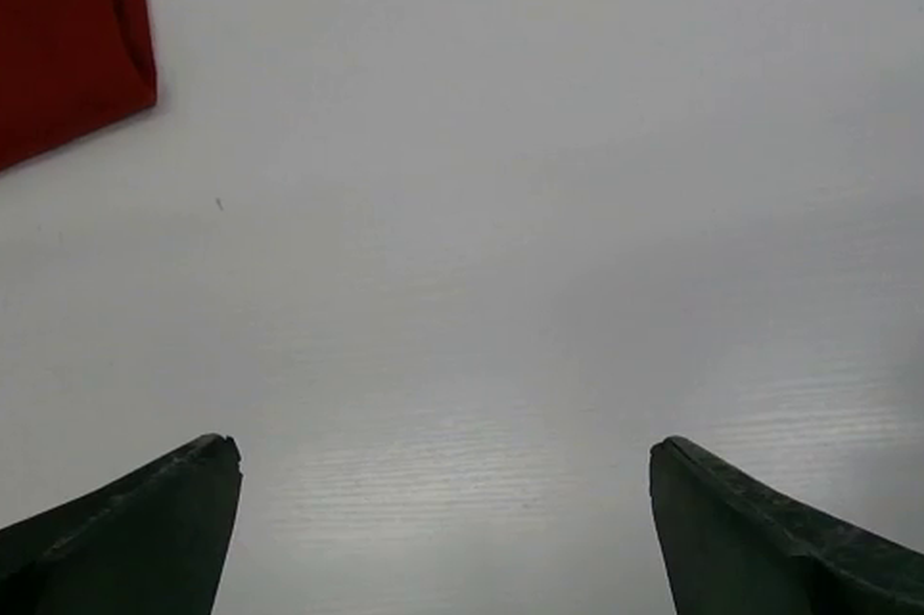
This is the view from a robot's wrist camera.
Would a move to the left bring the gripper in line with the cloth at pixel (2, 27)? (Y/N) Y
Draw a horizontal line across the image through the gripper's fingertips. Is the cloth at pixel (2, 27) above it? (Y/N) Y
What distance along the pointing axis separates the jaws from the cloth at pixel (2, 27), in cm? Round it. 28 centimetres
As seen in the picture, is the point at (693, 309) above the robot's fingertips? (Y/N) Y
